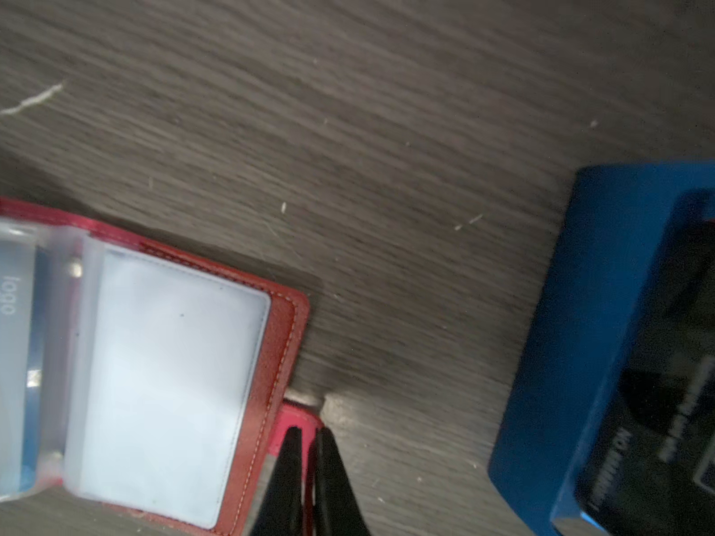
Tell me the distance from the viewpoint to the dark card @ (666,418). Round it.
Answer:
9 cm
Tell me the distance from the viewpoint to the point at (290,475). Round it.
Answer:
7 cm
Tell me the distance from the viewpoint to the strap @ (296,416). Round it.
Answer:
10 cm
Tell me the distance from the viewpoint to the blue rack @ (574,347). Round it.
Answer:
10 cm
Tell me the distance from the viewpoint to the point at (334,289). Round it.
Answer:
10 cm
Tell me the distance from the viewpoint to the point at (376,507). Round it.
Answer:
12 cm
